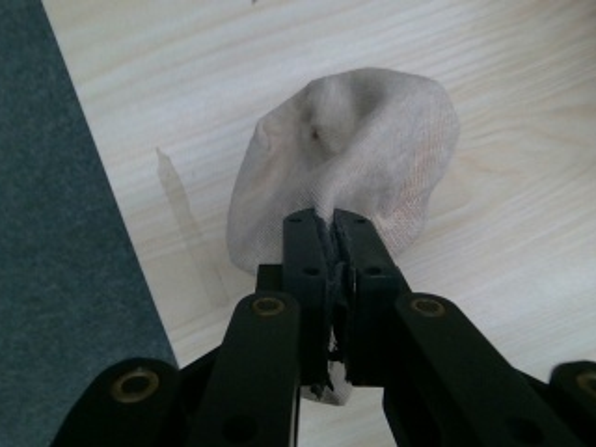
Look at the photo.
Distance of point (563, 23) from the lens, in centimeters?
22 cm or so.
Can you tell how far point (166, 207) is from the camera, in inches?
Its depth is about 8 in.
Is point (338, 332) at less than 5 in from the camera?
Yes.
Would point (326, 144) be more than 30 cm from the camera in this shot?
No.
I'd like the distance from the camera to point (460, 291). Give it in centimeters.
I'd say 21 cm.
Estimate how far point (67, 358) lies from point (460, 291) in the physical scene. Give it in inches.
approx 35 in
